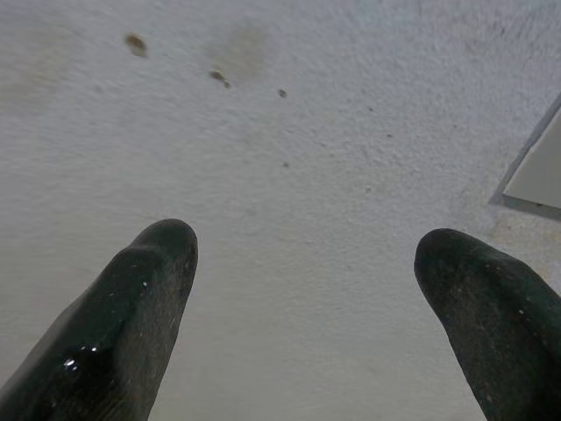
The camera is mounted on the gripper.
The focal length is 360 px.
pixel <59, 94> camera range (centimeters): 15.1
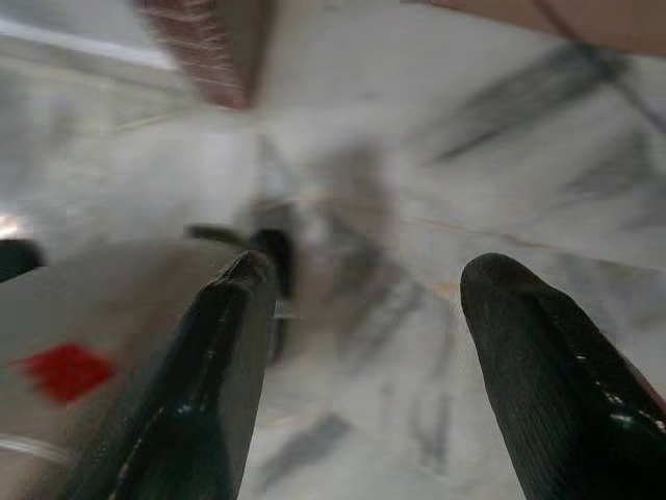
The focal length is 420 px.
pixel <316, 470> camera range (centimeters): 64.1
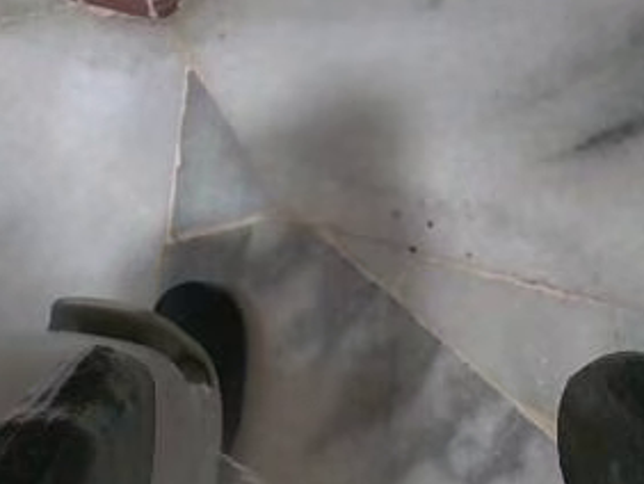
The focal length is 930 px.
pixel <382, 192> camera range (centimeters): 64.5
